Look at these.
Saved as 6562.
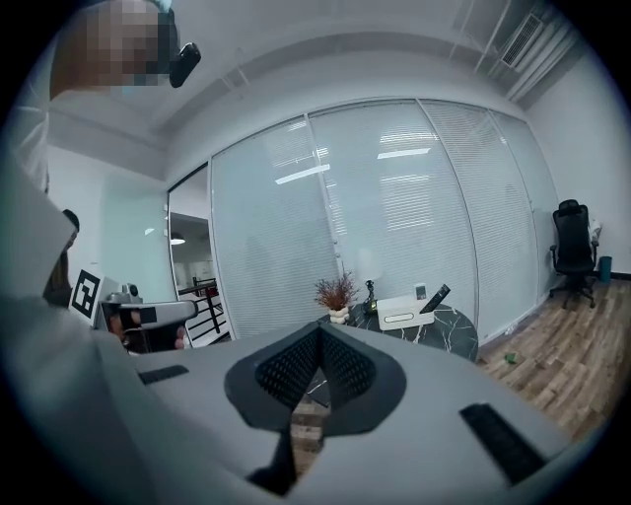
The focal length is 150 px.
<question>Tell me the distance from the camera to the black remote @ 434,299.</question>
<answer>0.535 m.</answer>
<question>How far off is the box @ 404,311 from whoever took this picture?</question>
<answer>0.560 m.</answer>
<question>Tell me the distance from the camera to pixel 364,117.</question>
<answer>1.002 m.</answer>
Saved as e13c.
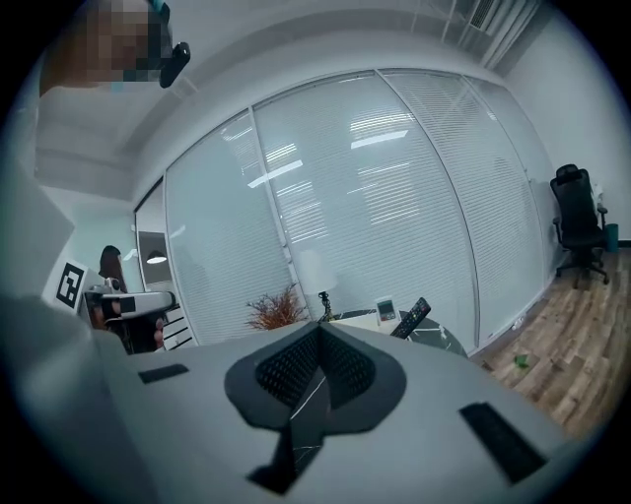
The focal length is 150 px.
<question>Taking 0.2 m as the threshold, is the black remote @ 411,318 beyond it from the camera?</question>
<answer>Yes.</answer>
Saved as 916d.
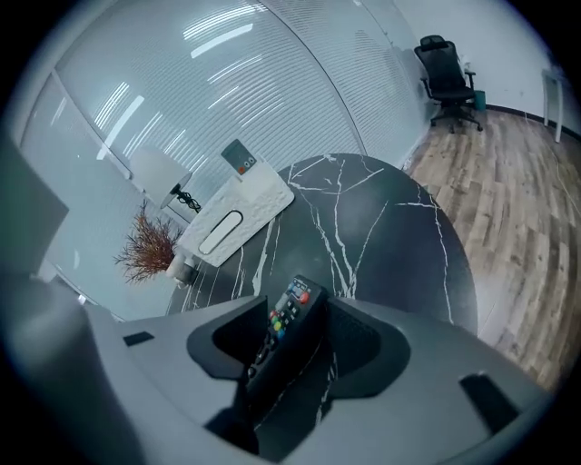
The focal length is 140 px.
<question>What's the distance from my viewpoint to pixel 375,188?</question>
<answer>0.159 m.</answer>
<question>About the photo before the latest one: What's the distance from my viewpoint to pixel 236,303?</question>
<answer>0.893 m.</answer>
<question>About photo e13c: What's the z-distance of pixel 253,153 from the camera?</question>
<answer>0.870 m.</answer>
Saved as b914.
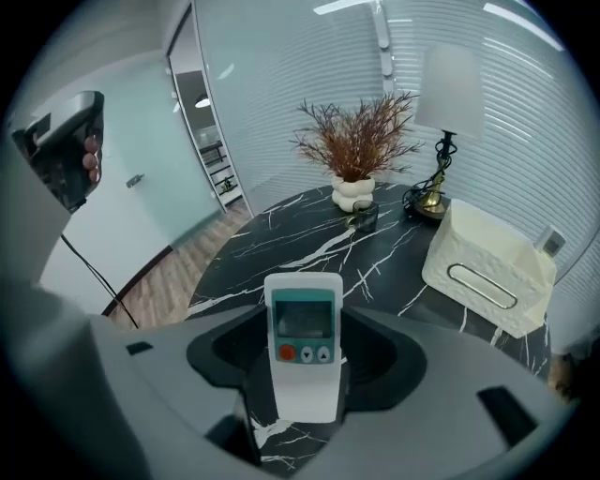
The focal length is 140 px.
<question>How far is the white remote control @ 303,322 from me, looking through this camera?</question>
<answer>0.094 m.</answer>
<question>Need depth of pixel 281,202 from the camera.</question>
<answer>0.442 m.</answer>
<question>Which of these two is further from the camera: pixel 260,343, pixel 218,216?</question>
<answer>Pixel 218,216.</answer>
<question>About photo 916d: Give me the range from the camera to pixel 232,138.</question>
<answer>0.515 m.</answer>
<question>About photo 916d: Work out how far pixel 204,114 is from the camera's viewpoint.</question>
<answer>0.419 m.</answer>
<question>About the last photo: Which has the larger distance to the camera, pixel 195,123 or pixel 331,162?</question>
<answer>Pixel 195,123.</answer>
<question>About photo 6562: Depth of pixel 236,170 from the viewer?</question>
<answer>1.181 m.</answer>
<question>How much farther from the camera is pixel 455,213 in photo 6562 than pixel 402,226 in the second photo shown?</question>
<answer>0.129 m.</answer>
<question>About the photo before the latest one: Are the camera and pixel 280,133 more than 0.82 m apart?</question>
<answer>No.</answer>
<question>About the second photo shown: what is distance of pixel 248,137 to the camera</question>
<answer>0.875 m.</answer>
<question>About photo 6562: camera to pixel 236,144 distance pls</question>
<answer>1.188 m.</answer>
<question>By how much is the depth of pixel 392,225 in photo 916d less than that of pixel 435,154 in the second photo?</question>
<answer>0.587 m.</answer>
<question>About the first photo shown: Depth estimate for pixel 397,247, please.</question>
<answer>0.973 m.</answer>
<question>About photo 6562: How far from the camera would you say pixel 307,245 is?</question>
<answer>1.076 m.</answer>
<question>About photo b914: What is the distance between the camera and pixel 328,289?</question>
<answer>0.095 m.</answer>
